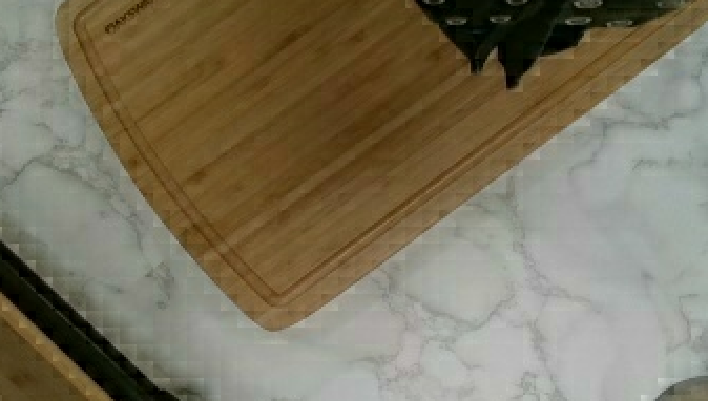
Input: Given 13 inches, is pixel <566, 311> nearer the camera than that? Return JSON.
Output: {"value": false}
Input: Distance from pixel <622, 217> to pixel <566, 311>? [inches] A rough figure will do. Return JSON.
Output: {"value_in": 3}
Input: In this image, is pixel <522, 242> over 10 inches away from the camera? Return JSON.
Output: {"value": true}
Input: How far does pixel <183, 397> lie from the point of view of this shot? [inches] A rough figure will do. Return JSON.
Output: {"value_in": 19}
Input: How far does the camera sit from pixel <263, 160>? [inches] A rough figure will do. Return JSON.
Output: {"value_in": 18}
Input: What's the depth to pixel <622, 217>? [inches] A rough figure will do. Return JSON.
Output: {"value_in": 18}
